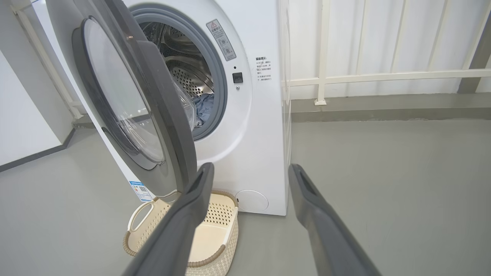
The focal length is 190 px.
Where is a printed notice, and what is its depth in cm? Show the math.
Position in the image: (263, 63)
Endpoints: (263, 56), (264, 80)
Size in pixels = √((264 − 263)² + (80 − 56)²) = 24 px
Real size ≈ 4.4 cm
Distance from the camera = focal length × real size ÷ size in pixels = 190 × 4.4 ÷ 24 = 34.8 cm
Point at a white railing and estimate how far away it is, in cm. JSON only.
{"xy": [321, 79], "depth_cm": 105.0}
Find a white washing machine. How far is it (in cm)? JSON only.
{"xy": [213, 58], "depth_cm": 39.1}
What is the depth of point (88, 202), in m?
0.787
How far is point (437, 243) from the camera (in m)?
0.444
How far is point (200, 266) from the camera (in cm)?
36.2
